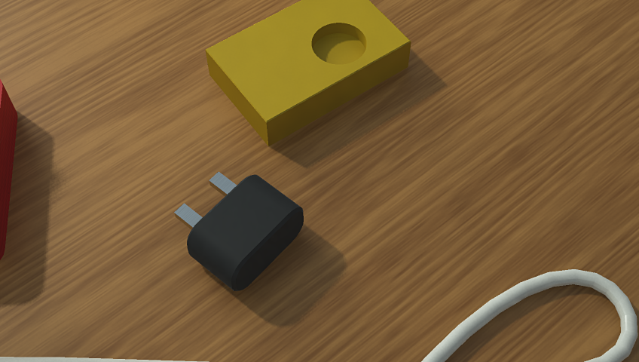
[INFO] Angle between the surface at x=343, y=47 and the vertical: 90°
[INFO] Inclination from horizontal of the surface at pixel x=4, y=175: 90°
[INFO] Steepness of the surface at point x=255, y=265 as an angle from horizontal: 90°
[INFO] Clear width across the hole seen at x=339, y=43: 2.7 centimetres
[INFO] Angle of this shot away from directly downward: 33°
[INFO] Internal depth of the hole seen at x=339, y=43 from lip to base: 0.8 centimetres
